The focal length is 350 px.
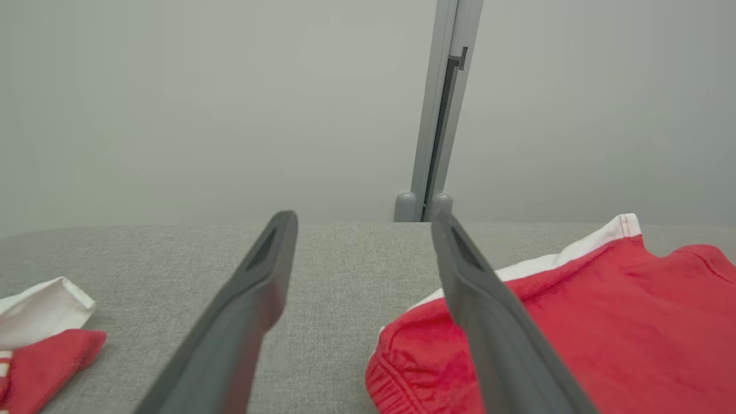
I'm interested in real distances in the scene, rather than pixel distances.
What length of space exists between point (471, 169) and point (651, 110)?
0.333 meters

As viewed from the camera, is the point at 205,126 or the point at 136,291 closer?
the point at 136,291

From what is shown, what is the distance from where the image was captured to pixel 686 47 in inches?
21.34

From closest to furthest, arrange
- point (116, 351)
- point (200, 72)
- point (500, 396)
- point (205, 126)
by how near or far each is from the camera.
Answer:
point (500, 396) → point (116, 351) → point (200, 72) → point (205, 126)

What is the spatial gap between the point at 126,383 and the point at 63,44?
552mm

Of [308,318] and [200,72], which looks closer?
[308,318]

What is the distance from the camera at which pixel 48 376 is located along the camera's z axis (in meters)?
0.181

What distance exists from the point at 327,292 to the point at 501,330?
20.5cm

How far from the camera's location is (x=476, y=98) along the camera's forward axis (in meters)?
0.576

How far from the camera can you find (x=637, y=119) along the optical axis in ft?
1.987

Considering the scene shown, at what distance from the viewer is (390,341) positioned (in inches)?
6.82

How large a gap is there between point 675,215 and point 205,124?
947mm

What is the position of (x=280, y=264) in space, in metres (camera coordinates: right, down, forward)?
(-0.021, 0.014, 0.086)

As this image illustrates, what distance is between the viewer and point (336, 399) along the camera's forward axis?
0.621 ft

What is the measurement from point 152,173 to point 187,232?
352 millimetres

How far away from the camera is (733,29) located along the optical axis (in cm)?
52.9

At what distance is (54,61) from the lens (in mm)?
509

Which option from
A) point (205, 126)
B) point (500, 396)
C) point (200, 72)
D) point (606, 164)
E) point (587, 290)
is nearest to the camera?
point (500, 396)

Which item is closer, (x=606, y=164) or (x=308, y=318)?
(x=308, y=318)

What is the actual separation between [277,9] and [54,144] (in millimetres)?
440

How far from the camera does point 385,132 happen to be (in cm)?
59.8

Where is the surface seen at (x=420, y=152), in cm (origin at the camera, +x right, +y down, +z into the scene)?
(9.3, -9.8, 62.3)

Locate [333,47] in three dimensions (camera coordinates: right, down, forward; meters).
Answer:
(-0.052, -0.241, 0.522)
